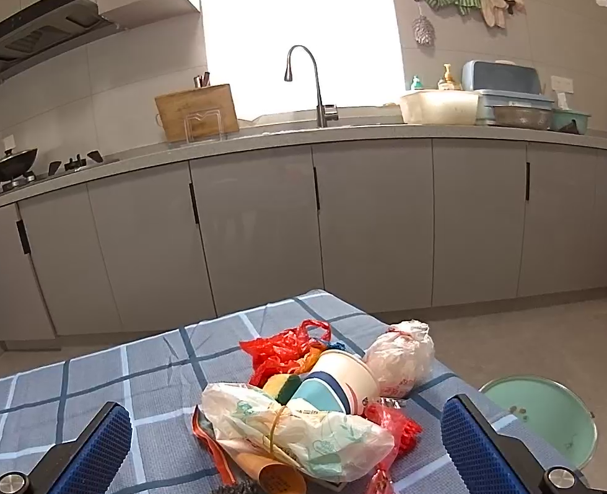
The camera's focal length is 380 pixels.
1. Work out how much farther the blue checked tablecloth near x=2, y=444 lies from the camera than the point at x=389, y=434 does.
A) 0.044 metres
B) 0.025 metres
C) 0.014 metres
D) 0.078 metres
D
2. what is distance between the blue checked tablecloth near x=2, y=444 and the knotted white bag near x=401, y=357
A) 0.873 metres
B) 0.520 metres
B
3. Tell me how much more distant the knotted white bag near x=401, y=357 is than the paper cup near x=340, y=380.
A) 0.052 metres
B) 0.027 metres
A
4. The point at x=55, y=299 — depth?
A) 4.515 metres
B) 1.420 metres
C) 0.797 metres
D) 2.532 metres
B
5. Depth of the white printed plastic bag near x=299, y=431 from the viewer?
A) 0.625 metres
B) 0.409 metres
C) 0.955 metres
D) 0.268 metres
D
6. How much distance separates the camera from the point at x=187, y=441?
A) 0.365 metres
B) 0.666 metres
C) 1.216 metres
A
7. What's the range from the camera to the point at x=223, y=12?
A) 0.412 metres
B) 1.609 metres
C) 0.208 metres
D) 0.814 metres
B
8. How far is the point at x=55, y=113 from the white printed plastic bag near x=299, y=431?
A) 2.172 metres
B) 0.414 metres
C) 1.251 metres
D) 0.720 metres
A
